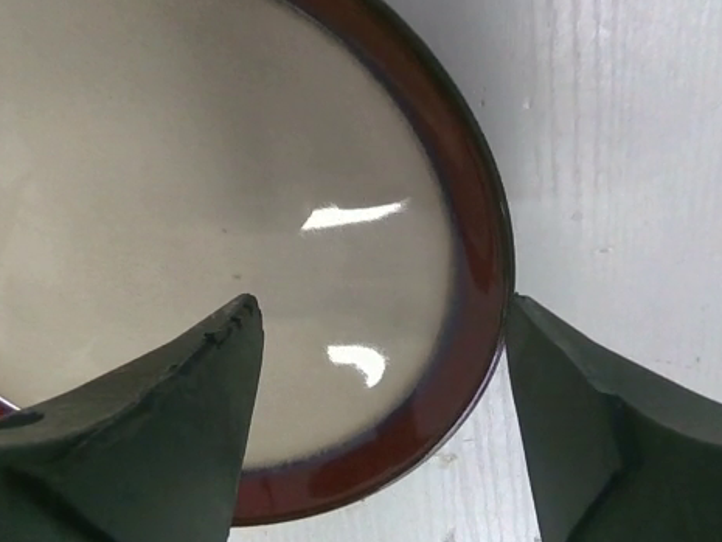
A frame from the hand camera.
[request] What's the depth of the spot at pixel <289, 297> in this frame? Use a full sentence.
[reply] Along the camera's viewing axis, the spot at pixel <289, 297> is 0.189m out.
[request] Which is further off, the spot at pixel <30, 83> or the spot at pixel <162, 412>? Use a full sentence.
[reply] Seen from the camera, of the spot at pixel <30, 83> and the spot at pixel <162, 412> the further one is the spot at pixel <30, 83>.
[request] Depth reading at the spot at pixel <656, 480>? Use a full sentence.
[reply] From the look of it, the spot at pixel <656, 480> is 0.068m from the camera.
[request] What's the difference between how far the spot at pixel <530, 86> is and how far the spot at pixel <547, 365> is from the camera? Use a full sentence.
[reply] The depth of the spot at pixel <530, 86> minus the depth of the spot at pixel <547, 365> comes out to 0.042m.
